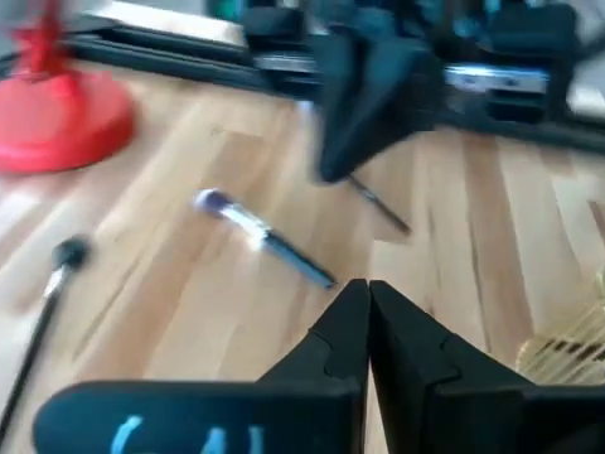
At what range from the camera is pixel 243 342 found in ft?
0.924

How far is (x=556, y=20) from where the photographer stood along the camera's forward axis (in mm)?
163

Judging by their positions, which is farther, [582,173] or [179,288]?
[582,173]

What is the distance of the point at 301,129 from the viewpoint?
0.459 meters

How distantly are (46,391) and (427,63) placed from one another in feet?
0.933

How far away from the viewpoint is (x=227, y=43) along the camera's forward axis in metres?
0.549

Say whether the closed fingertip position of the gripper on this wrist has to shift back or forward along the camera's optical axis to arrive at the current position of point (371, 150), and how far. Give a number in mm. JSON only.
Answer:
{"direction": "forward", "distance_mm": 101}

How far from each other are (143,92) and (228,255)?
267 millimetres

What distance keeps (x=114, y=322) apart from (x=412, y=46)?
25.4 cm

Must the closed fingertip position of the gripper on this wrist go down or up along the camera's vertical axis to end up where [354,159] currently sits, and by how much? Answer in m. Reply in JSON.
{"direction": "up", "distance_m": 0.054}

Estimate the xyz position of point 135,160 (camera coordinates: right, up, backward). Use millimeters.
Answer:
(-159, 63, -404)

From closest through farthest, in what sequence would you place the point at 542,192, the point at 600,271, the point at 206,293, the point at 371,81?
the point at 371,81
the point at 206,293
the point at 600,271
the point at 542,192

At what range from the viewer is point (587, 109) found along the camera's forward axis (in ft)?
1.609

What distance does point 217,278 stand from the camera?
316 millimetres

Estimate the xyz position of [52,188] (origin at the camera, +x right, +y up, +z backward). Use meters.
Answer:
(-0.216, 0.033, -0.372)

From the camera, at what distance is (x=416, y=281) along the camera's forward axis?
322 millimetres

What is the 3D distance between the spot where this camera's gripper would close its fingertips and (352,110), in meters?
0.119

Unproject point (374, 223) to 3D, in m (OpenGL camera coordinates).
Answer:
(0.066, 0.003, -0.364)

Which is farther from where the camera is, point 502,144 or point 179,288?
point 502,144

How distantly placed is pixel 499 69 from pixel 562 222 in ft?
0.840

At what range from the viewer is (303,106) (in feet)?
1.606

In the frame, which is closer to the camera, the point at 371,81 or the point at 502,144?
the point at 371,81

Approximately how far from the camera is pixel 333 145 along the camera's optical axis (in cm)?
19.6

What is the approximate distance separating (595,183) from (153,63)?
0.536 meters

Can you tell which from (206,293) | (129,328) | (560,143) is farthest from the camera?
(560,143)

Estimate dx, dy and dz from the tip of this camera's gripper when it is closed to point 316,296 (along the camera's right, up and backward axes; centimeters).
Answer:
(-0.8, -3.3, -20.1)

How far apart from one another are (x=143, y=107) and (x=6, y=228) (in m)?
0.192
